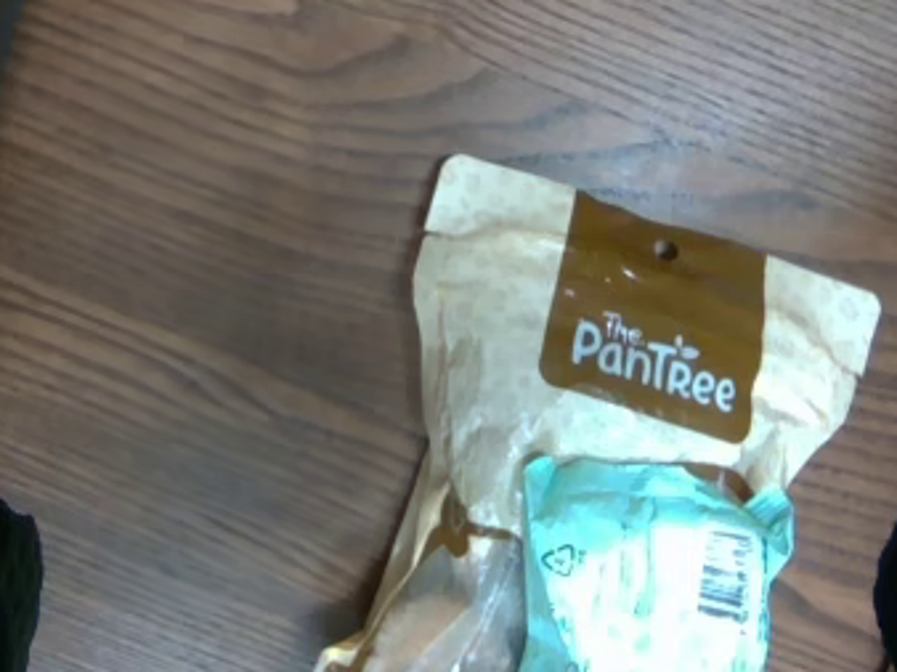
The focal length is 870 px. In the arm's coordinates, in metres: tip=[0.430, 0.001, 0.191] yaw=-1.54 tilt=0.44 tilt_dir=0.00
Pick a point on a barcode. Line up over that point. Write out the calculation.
Barcode: at (731, 548)
Spot straight below the gripper: (430, 347)
Error right in the picture ≈ 0.083 m
Error up in the picture ≈ -0.052 m
Picture right, in the arm's axes = (cos(yaw), sin(yaw)) = (cos(-1.54), sin(-1.54)) = (0.031, -1.000)
Picture up, in the arm's axes = (-sin(yaw), cos(yaw)) = (1.000, 0.031)
Move = error right · picture right + error up · picture up = 0.083 · (0.031, -1.000) + (-0.052) · (1.000, 0.031) = (-0.049, -0.085) m
Goal = tip + move = (0.430, 0.001) + (-0.049, -0.085) = (0.381, -0.084) m
Length of the move = √((-0.049)² + (-0.085)²) = 0.098 m
Already lined up (within 0.02 m)? 0.098 ≥ 0.02, so no
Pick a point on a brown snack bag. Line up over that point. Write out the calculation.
Brown snack bag: at (630, 343)
Spot straight below the gripper: (430, 347)
Error right in the picture ≈ 0.060 m
Error up in the picture ≈ 0.002 m
Picture right, in the arm's axes = (cos(yaw), sin(yaw)) = (cos(-1.54), sin(-1.54)) = (0.031, -1.000)
Picture up, in the arm's axes = (-sin(yaw), cos(yaw)) = (1.000, 0.031)
Move = error right · picture right + error up · picture up = 0.060 · (0.031, -1.000) + 0.002 · (1.000, 0.031) = (0.004, -0.060) m
Goal = tip + move = (0.430, 0.001) + (0.004, -0.060) = (0.434, -0.059) m
Length of the move = √(0.004² + (-0.060)²) = 0.060 m
Already lined up (within 0.02 m)? 0.060 ≥ 0.02, so no
